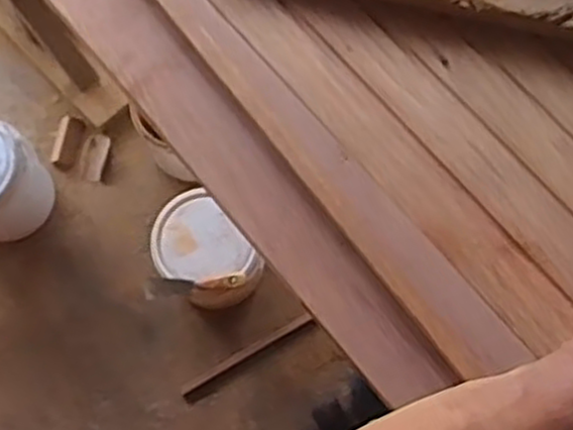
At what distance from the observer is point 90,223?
1509mm

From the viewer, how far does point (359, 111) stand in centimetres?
62.6

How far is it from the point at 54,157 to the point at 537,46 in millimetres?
1132

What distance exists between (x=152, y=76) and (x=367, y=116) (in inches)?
7.18

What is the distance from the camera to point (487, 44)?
0.634 metres

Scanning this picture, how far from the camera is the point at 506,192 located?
0.603 meters

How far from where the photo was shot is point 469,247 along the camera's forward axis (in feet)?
1.945

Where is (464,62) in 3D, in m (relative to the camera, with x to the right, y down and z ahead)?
(0.152, -0.131, 0.634)

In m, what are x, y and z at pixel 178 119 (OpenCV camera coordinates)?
(-0.088, -0.079, 0.624)

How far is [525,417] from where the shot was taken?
0.464m

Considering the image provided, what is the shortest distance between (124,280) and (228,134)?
2.969ft

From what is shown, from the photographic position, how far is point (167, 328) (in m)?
1.435

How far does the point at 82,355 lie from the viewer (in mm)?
1442

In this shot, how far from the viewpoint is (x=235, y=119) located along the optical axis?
2.042 feet

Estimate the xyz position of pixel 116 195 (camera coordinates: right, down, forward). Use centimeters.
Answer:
(-33.2, -4.2, 152.1)
